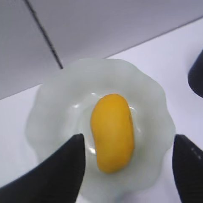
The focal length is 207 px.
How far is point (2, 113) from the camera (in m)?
0.358
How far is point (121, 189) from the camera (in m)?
0.277
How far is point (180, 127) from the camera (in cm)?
36.0
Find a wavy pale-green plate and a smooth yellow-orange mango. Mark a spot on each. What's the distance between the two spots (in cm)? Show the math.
Wavy pale-green plate: at (51, 105), depth ≈ 32.3 cm
Smooth yellow-orange mango: at (112, 132), depth ≈ 30.3 cm
Offset across the image ≈ 10.2 cm
Depth offset = 32.3 − 30.3 = 2.0 cm
Total distance = √(offset across the image² + depth offset²) = √(10.2² + 2.0²) = 10.4 cm
